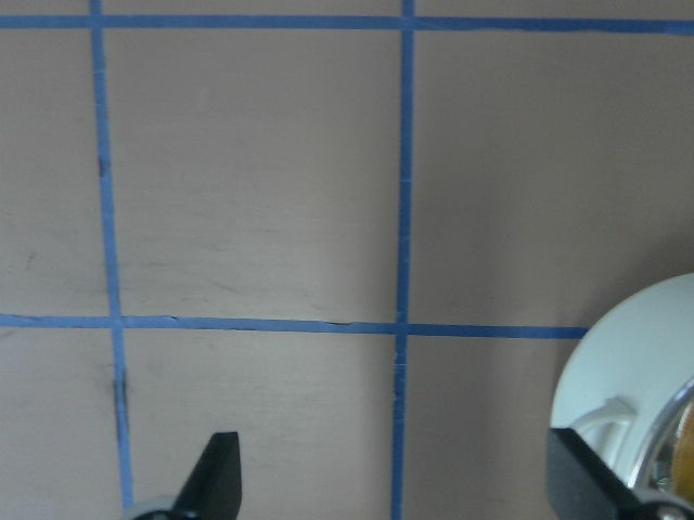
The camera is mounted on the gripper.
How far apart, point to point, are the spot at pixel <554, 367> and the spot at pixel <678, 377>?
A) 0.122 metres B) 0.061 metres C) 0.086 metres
C
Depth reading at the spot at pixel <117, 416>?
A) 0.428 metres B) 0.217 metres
A
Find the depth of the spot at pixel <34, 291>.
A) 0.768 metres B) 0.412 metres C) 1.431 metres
B
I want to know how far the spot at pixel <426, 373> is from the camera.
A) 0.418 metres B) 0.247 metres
A
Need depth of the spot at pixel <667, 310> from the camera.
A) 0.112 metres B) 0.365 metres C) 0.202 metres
B
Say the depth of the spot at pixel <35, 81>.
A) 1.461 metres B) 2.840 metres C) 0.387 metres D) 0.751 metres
C
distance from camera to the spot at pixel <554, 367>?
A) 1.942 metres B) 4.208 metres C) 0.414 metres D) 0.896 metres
C
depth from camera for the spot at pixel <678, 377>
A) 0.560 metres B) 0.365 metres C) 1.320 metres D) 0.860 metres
B
